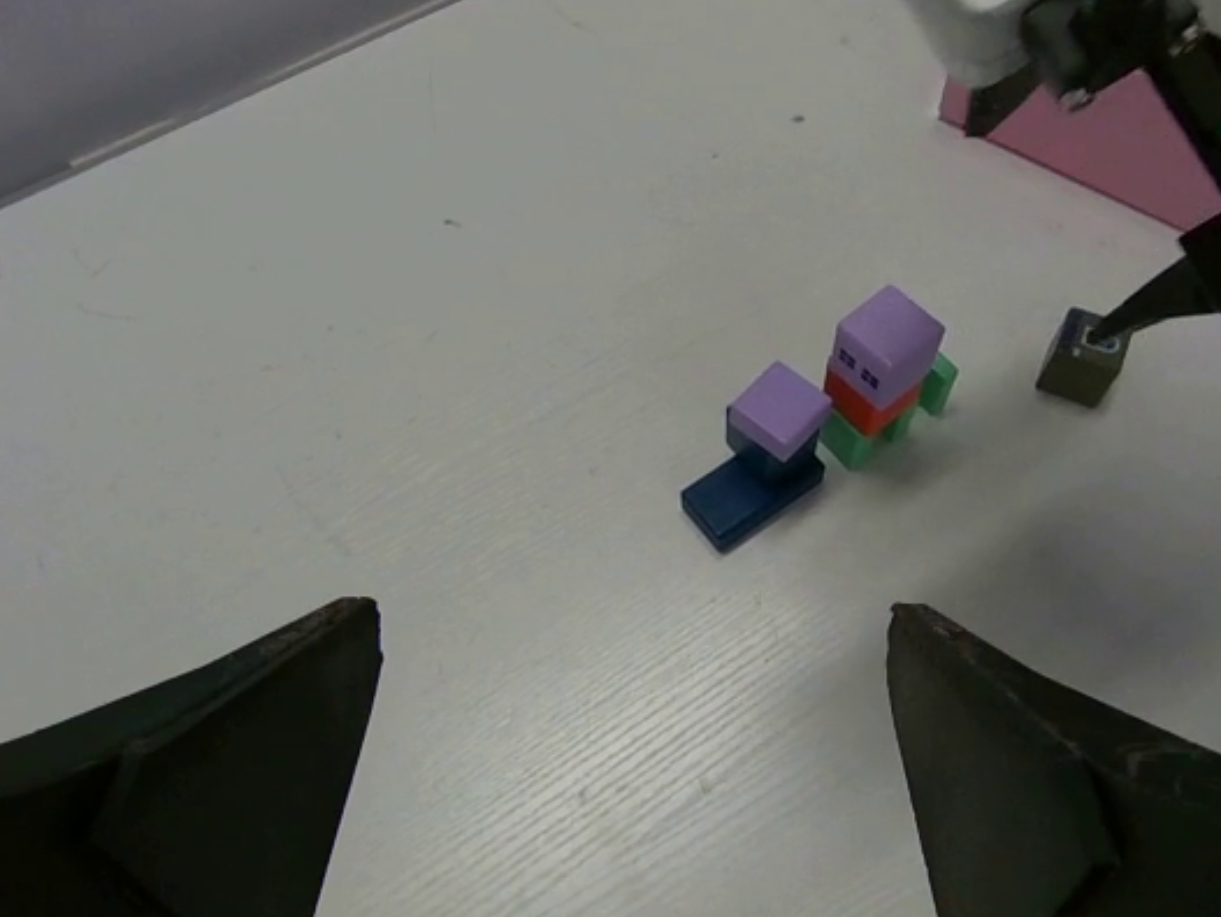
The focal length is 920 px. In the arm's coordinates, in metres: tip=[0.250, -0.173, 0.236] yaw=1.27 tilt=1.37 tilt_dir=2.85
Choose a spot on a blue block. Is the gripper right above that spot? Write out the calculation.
Blue block: at (732, 504)
Where the gripper would land: (660, 840)
Offset right in the image ≈ 0.029 m
Offset up in the image ≈ 0.138 m
Image right, in the arm's axes = (cos(yaw), sin(yaw)) = (cos(1.27), sin(1.27)) = (0.296, 0.955)
Image up, in the arm's axes = (-sin(yaw), cos(yaw)) = (-0.955, 0.296)
Move = offset right × image right + offset up × image up = 0.029 × (0.296, 0.955) + 0.138 × (-0.955, 0.296) = (-0.123, 0.069) m
New position = tip + move = (0.250, -0.173) + (-0.123, 0.069) = (0.127, -0.104) m
Distance to move = √((-0.123)² + 0.069²) = 0.141 m
Lined up (within 0.02 m)? 0.141 ≥ 0.02, so no
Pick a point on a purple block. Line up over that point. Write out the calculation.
Purple block: at (887, 347)
Where the gripper would land: (660, 840)
Offset right in the image ≈ 0.085 m
Offset up in the image ≈ 0.161 m
Image right, in the arm's axes = (cos(yaw), sin(yaw)) = (cos(1.27), sin(1.27)) = (0.296, 0.955)
Image up, in the arm's axes = (-sin(yaw), cos(yaw)) = (-0.955, 0.296)
Move = offset right × image right + offset up × image up = 0.085 × (0.296, 0.955) + 0.161 × (-0.955, 0.296) = (-0.129, 0.129) m
New position = tip + move = (0.250, -0.173) + (-0.129, 0.129) = (0.121, -0.044) m
Distance to move = √((-0.129)² + 0.129²) = 0.182 m
Lined up to begin with (within 0.02 m)? 0.182 ≥ 0.02, so no
